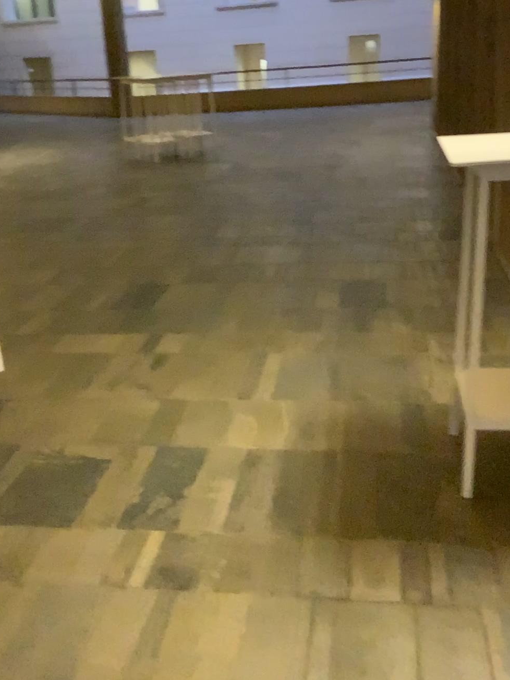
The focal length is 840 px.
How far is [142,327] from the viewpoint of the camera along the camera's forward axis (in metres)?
4.85

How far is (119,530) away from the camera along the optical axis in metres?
2.89

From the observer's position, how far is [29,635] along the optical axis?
2395 millimetres

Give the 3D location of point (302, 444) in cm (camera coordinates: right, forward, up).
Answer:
(19, 342, -42)

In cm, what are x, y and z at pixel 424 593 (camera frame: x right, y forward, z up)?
(49, 250, -73)

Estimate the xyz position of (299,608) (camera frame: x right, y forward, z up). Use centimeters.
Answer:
(12, 246, -77)

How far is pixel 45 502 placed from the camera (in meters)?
3.07

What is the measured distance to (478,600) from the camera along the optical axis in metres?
2.46

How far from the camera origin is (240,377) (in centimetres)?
409

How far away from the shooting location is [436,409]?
12.0ft

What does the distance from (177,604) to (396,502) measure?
2.88 ft

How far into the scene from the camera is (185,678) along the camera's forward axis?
2218 mm

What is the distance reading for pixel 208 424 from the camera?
3622 mm

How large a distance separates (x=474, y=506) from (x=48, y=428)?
1.82m
